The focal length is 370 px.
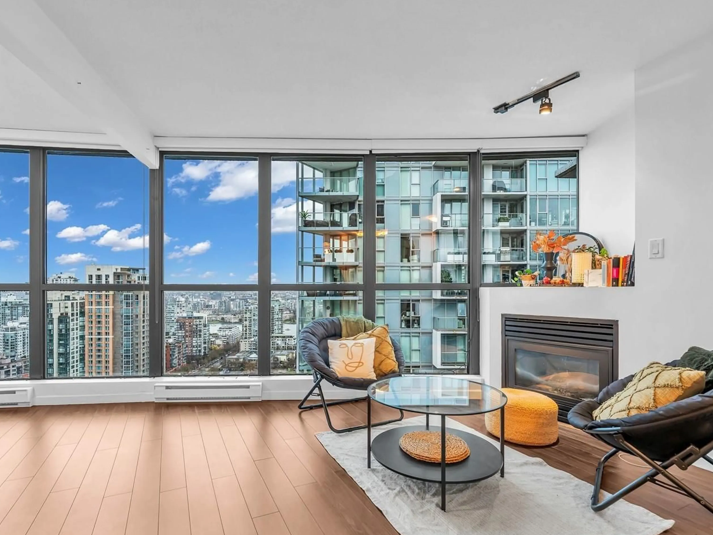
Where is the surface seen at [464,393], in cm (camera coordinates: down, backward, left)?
(82, -238, -69)

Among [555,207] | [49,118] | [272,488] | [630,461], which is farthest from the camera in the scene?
[555,207]

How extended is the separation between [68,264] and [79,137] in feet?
4.04

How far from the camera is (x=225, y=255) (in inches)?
153

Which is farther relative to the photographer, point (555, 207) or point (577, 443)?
point (555, 207)

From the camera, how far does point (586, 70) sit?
2664 mm

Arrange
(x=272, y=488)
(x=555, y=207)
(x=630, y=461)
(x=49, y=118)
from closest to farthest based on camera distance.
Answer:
(x=272, y=488), (x=630, y=461), (x=49, y=118), (x=555, y=207)

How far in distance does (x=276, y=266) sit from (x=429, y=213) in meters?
1.72

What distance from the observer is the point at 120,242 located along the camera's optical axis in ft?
12.2

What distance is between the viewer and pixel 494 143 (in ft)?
12.5

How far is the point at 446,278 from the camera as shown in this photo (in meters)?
3.94

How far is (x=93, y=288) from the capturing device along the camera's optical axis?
11.9ft

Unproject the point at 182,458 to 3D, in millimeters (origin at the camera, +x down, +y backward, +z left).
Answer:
(1278, -2353, 1163)

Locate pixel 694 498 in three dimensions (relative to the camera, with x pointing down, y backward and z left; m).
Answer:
(0.95, -1.51, -1.37)

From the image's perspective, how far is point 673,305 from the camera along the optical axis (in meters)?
2.47

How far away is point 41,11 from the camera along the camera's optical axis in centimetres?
194

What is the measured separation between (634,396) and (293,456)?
6.58 feet

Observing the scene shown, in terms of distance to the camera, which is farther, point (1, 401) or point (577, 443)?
point (1, 401)

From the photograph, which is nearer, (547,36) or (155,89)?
(547,36)

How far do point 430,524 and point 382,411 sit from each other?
1.54 metres

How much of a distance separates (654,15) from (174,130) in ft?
11.7

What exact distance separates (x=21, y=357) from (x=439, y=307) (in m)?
4.23

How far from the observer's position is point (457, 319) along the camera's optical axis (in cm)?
395
